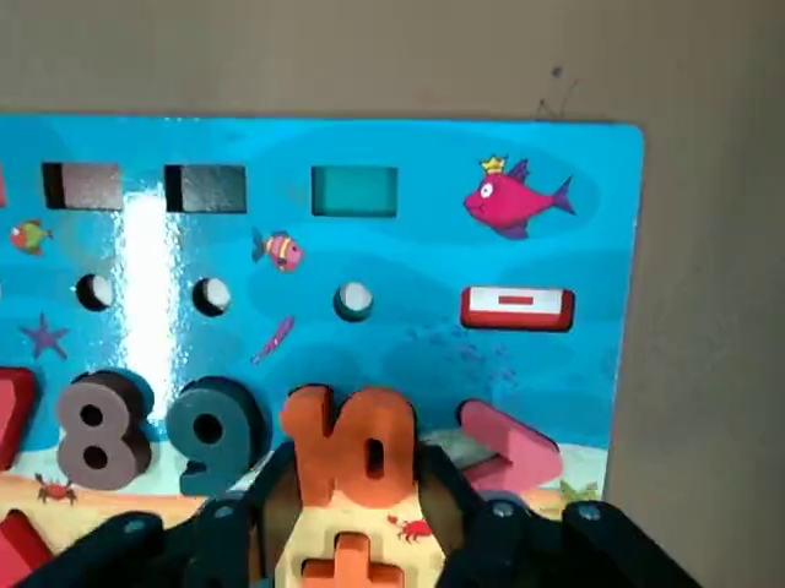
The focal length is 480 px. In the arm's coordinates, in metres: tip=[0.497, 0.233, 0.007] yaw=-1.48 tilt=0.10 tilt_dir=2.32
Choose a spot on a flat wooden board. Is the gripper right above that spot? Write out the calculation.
Flat wooden board: pixel (540, 369)
Where the gripper would land: (368, 462)
Offset right in the picture ≈ 0.054 m
Offset up in the picture ≈ 0.033 m
Picture right, in the arm's axes = (cos(yaw), sin(yaw)) = (cos(-1.48), sin(-1.48)) = (0.091, -0.996)
Picture up, in the arm's axes = (-sin(yaw), cos(yaw)) = (0.996, 0.091)
Move = offset right × picture right + offset up × picture up = 0.054 × (0.091, -0.996) + 0.033 × (0.996, 0.091) = (0.038, -0.051) m
Target = tip + move = (0.497, 0.233) + (0.038, -0.051) = (0.535, 0.182) m
Length of the move = √(0.038² + (-0.051)²) = 0.064 m
Lined up (within 0.02 m)? 0.064 ≥ 0.02, so no
